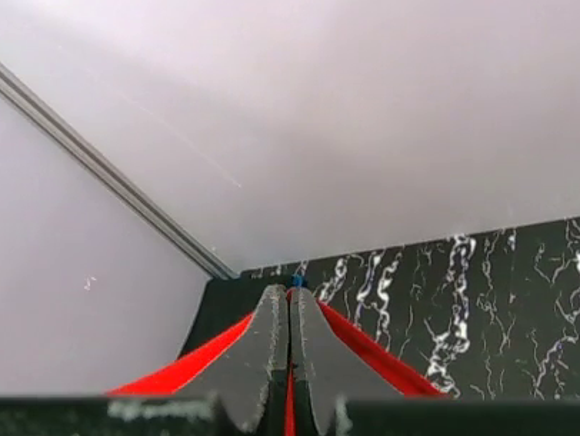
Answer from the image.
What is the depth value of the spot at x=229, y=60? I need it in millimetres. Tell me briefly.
Close to 763 mm.
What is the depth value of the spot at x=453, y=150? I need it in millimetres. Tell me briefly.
Close to 785 mm.
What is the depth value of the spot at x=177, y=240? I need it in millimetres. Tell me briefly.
Close to 1141 mm.
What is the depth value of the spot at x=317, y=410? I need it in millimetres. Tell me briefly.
Close to 72 mm.
